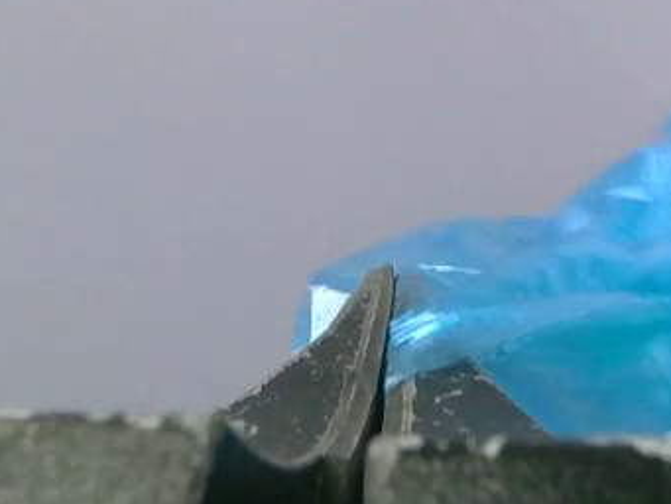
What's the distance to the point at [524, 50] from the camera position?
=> The depth of the point at [524, 50] is 58.8 cm.
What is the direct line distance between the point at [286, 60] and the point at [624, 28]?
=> The straight-line distance between the point at [286, 60] and the point at [624, 28] is 29.7 cm.
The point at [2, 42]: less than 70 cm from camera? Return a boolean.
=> True
